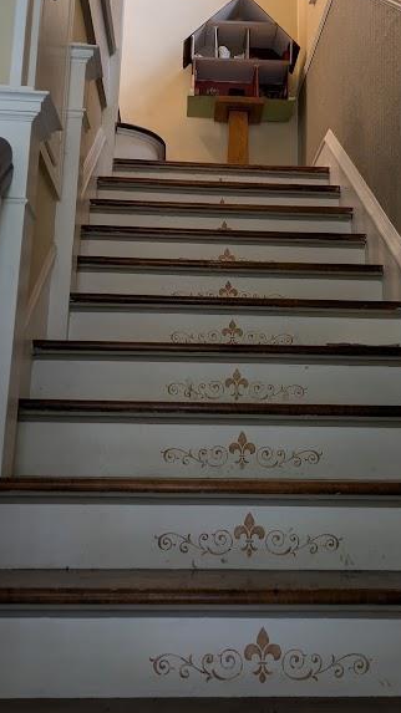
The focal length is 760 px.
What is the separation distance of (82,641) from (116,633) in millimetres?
54

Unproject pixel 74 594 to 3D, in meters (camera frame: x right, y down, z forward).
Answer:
(-0.20, 0.38, 1.27)

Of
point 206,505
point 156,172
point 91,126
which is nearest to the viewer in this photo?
point 206,505

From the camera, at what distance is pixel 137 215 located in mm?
2802

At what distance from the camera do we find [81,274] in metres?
2.41

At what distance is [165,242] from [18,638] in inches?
62.8

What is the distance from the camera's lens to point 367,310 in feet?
7.36

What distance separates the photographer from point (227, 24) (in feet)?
15.2

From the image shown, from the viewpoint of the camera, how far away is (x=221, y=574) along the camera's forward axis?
1438 millimetres

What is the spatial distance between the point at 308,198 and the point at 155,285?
3.35ft

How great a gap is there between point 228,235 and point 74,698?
1.69 m

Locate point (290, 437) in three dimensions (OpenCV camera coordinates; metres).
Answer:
(0.20, 0.18, 1.74)

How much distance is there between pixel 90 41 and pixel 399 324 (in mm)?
1533

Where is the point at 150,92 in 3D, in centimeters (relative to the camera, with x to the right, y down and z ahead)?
(-34, -175, 489)

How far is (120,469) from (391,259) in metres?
1.17

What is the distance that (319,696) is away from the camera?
4.18 feet

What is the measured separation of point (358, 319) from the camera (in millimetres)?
2248

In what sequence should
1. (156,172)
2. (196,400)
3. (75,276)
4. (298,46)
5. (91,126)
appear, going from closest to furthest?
(196,400) → (75,276) → (91,126) → (156,172) → (298,46)

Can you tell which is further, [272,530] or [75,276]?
[75,276]

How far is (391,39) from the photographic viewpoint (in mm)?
2469

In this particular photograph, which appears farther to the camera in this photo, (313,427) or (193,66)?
(193,66)

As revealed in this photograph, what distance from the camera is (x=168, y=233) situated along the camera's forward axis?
261 cm

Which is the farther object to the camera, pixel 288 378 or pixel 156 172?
pixel 156 172
